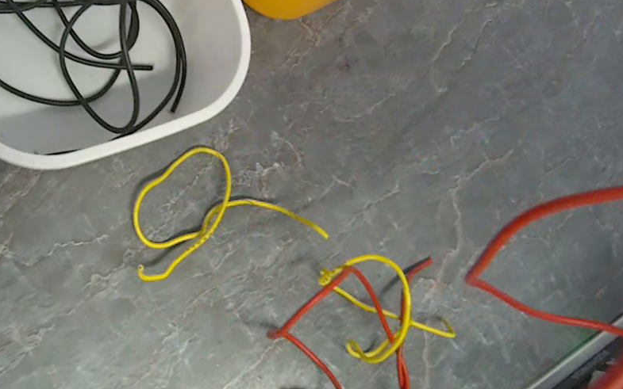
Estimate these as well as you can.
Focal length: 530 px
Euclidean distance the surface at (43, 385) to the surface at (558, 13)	52.2 centimetres
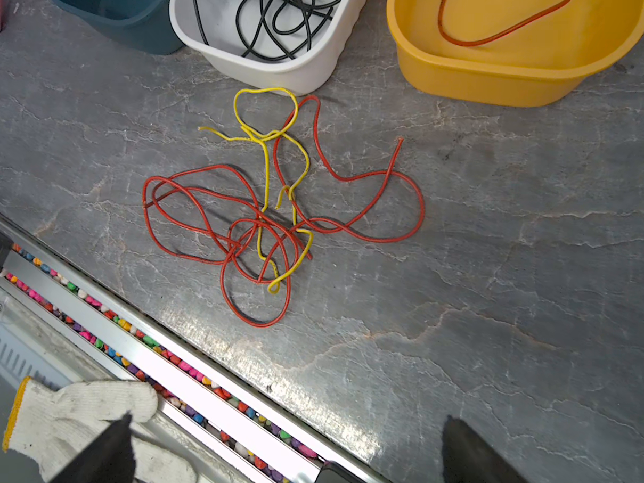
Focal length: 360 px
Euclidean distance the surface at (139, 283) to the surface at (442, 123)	32.1 centimetres
